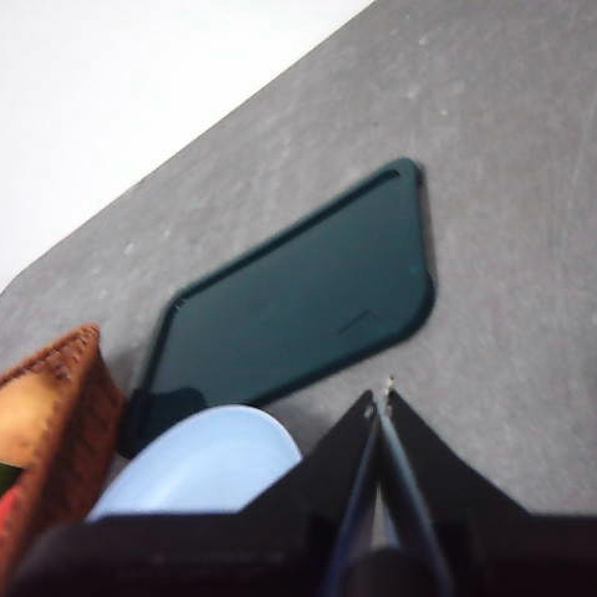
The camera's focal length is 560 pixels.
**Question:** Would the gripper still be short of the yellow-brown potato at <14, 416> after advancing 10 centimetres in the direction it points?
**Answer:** Yes.

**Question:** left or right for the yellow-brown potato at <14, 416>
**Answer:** Left, that's it.

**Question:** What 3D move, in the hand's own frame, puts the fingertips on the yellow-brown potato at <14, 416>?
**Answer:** Move the gripper 26.0 centimetres to the left, 15.2 centimetres down and 23.9 centimetres forward.

